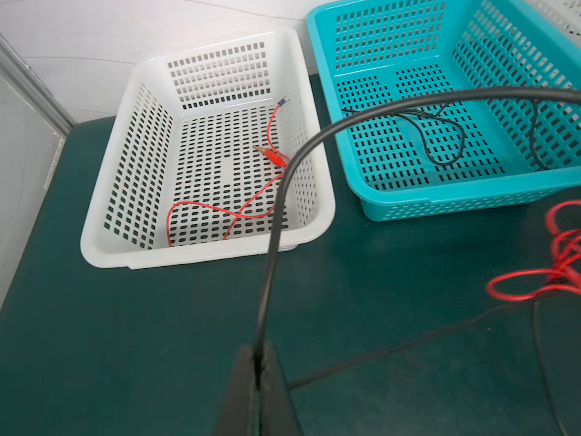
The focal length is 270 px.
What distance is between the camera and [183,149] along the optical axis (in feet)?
1.474

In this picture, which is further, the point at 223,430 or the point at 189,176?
the point at 189,176

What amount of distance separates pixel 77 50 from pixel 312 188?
483 mm

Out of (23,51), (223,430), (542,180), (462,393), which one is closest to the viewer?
(223,430)

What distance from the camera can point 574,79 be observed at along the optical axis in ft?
1.068

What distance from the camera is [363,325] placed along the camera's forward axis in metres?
0.314

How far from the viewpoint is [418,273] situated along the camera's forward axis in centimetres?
33.7

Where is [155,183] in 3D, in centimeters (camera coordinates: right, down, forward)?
(-20.3, -4.9, 38.7)

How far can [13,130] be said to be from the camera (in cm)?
41.9

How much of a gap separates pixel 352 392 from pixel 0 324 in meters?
0.460

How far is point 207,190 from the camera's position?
1.345 ft

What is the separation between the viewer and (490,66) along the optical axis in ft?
1.375

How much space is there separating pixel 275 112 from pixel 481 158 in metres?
0.297

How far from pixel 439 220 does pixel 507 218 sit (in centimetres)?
7.1

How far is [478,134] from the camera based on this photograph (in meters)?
0.420

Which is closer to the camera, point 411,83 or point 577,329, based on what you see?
point 577,329

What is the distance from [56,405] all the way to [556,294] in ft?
1.792

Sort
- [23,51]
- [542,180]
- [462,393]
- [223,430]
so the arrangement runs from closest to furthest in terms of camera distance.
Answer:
1. [223,430]
2. [542,180]
3. [462,393]
4. [23,51]

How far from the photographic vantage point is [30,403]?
28.8 centimetres

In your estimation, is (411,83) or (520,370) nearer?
(520,370)

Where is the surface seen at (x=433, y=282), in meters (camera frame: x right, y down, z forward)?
(0.153, 0.065, 0.332)

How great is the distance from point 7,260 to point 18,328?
135 millimetres

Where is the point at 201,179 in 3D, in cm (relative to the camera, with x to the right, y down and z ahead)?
(-14.1, -5.7, 41.5)
